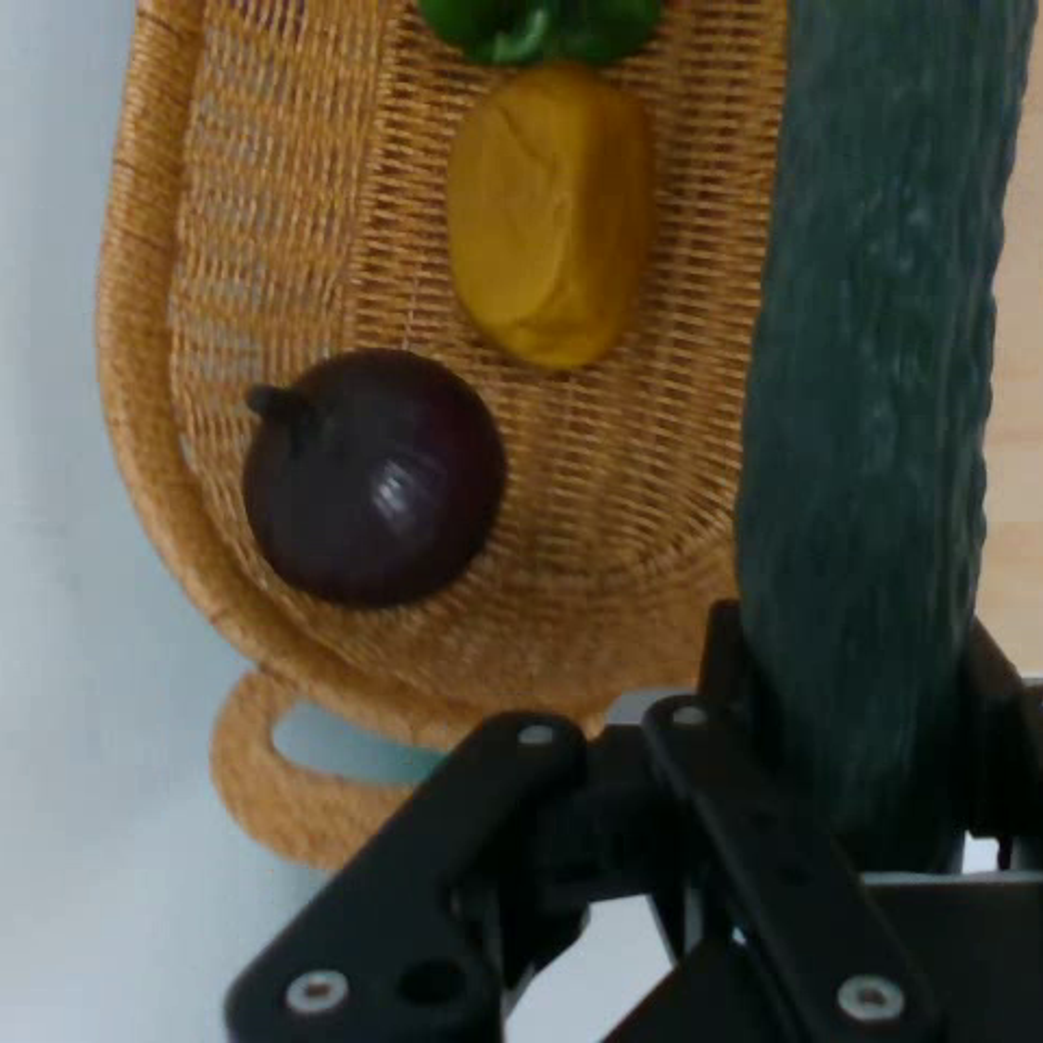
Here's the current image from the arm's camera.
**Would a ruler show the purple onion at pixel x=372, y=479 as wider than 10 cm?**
No

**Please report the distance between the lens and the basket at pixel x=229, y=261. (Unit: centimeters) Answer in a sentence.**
From where the picture was taken, the basket at pixel x=229, y=261 is about 43.9 cm away.

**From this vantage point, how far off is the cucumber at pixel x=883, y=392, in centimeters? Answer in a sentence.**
Relative to the camera, the cucumber at pixel x=883, y=392 sits at a depth of 15.3 cm.

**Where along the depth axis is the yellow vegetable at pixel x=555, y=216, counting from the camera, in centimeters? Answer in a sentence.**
The yellow vegetable at pixel x=555, y=216 has a depth from the camera of 37.7 cm.

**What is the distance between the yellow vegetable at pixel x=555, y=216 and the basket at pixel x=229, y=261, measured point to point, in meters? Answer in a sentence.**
The direct distance between the yellow vegetable at pixel x=555, y=216 and the basket at pixel x=229, y=261 works out to 0.127 m.

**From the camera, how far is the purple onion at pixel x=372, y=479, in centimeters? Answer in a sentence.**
The distance between the lens and the purple onion at pixel x=372, y=479 is 37.8 cm.

